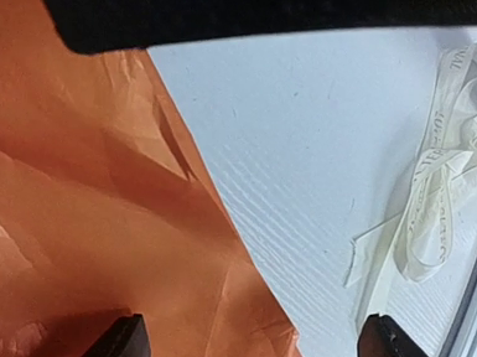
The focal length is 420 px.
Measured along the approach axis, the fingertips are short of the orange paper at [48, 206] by 4.9 centimetres.
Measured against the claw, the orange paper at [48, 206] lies left.
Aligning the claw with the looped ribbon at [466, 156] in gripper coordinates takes 16.7 centimetres to the right and 7.4 centimetres down.
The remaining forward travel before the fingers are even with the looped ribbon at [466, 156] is 20.9 centimetres.
